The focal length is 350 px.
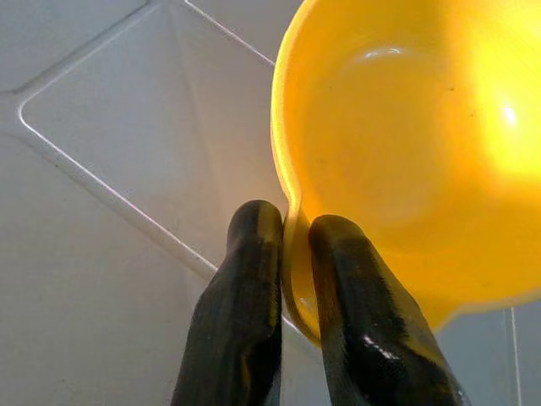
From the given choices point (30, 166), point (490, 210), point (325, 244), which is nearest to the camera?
point (325, 244)

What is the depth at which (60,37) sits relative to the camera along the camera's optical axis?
0.133 metres

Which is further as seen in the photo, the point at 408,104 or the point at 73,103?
the point at 408,104

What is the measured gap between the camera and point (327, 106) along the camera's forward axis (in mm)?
139

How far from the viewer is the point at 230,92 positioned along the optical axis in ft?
0.478

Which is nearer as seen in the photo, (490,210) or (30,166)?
(30,166)

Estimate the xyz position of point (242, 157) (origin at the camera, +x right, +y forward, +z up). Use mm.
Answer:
(-12, 130, 17)

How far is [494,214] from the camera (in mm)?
136

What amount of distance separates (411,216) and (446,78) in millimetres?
62

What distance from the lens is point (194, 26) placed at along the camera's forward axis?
161 mm

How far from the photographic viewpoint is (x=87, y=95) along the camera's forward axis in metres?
0.125

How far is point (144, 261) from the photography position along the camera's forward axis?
0.338ft

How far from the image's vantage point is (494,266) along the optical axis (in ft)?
0.405

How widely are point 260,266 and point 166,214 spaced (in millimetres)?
56

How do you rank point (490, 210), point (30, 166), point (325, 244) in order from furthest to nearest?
point (490, 210) > point (30, 166) > point (325, 244)

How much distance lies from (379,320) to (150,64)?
0.436 ft

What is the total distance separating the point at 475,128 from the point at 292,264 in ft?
0.345

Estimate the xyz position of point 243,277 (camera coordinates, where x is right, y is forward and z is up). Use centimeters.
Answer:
(-0.5, 6.3, -1.4)

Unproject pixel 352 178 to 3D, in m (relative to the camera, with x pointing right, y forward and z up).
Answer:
(0.032, 0.138, 0.010)

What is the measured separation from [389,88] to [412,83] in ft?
0.036

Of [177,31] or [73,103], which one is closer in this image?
[73,103]

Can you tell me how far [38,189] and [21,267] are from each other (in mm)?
24

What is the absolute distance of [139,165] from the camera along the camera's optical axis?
11.8 centimetres
